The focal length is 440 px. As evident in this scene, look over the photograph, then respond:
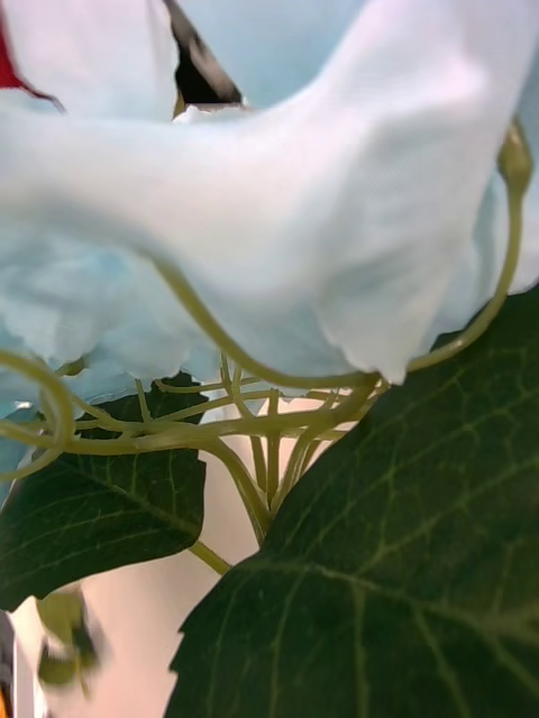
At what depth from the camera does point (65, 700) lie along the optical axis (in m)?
0.41

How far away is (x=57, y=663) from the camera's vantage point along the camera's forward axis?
0.42 metres

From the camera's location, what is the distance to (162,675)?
0.37 m

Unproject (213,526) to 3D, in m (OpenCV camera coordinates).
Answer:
(-0.046, 0.153, 0.406)

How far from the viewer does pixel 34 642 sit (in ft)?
1.49

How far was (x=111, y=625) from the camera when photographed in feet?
1.36

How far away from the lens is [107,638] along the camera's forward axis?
16.22 inches

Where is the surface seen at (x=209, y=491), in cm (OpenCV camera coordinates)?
(-5.2, 12.6, 42.4)

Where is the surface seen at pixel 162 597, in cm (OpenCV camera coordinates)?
(-9.3, 21.7, 40.1)

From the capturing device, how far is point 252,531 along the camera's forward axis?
0.39m

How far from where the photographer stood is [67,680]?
0.41 meters

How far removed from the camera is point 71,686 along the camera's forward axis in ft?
1.33
